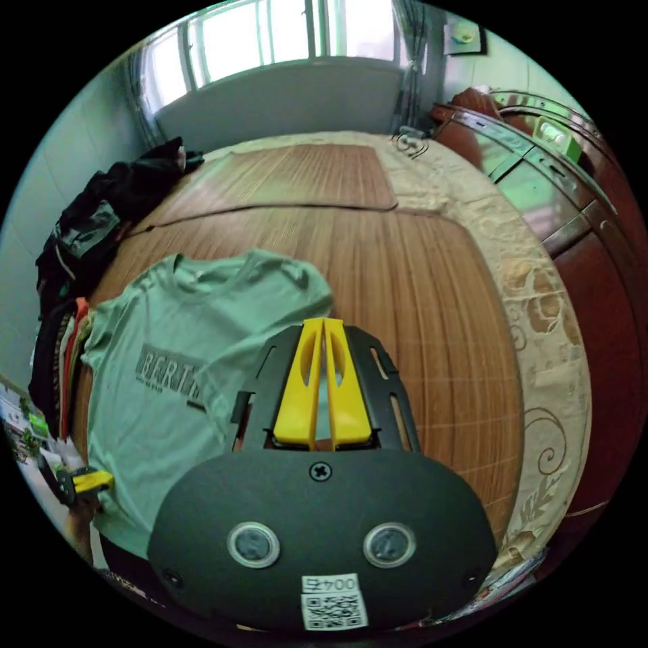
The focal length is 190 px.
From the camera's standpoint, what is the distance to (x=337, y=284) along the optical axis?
29.3 centimetres

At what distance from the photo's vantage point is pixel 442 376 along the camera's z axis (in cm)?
22.5

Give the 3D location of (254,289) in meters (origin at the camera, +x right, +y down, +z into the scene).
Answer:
(-0.116, -0.065, 0.288)

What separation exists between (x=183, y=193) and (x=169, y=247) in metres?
0.398

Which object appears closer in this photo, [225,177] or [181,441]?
[181,441]

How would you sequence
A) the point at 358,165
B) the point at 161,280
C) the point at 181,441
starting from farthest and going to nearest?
the point at 358,165, the point at 161,280, the point at 181,441

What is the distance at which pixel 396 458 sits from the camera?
47 millimetres

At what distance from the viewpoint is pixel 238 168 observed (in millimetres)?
546

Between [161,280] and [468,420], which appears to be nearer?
[468,420]

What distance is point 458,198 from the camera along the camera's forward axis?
1.268ft

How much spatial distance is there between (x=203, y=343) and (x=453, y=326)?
15.25 inches

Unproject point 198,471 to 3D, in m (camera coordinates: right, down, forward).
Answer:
(-0.040, 0.044, 0.040)

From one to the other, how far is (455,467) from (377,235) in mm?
411

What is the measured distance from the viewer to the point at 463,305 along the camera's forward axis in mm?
268

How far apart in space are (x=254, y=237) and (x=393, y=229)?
0.290 m

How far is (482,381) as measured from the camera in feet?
0.701

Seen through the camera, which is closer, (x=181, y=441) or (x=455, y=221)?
(x=181, y=441)

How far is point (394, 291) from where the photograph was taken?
285 mm

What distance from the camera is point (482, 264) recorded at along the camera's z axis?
0.303 m

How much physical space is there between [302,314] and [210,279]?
198 millimetres

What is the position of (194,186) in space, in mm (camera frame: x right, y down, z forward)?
(-537, -578, 517)

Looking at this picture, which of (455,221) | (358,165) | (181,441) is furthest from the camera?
(358,165)

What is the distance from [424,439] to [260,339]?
0.821 feet
